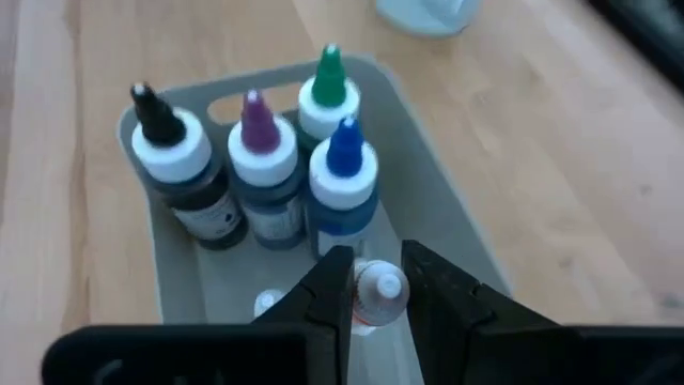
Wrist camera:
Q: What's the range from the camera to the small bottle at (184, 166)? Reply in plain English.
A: Depth: 13.6 centimetres.
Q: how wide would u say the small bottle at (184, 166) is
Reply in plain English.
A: About 2.9 centimetres.
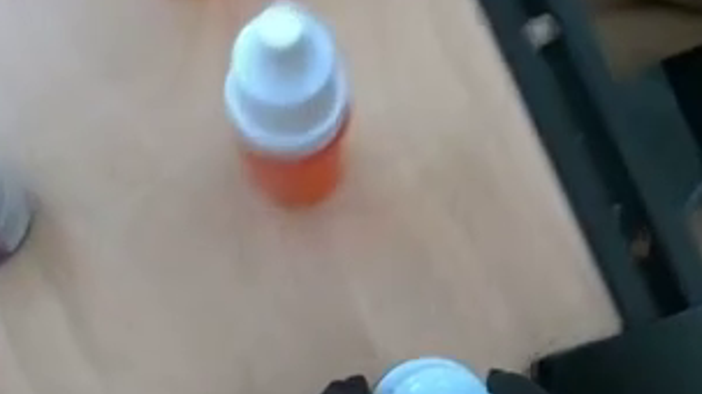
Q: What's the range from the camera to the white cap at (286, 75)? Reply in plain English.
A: Depth: 9.8 centimetres.
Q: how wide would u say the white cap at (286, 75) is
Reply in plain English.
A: About 1.6 centimetres.
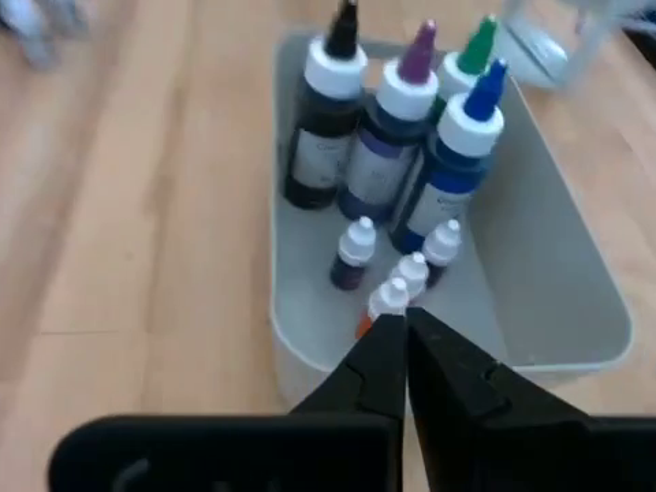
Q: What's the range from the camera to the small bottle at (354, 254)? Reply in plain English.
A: Depth: 22.5 centimetres.
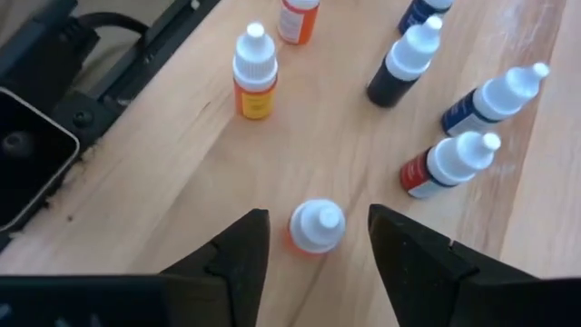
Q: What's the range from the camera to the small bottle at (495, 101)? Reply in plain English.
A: Depth: 12.2 centimetres.
